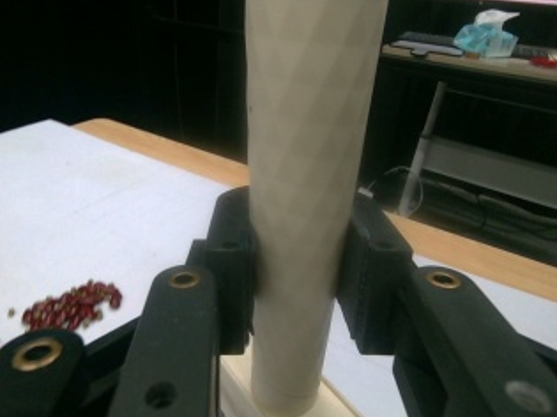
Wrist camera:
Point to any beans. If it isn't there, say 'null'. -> (73,304)
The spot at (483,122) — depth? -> approx. 1448 millimeters
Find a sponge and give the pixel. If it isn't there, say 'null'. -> null
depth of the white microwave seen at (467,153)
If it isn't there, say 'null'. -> null
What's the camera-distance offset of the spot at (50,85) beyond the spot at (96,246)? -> approx. 758 millimeters
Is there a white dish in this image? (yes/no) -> no
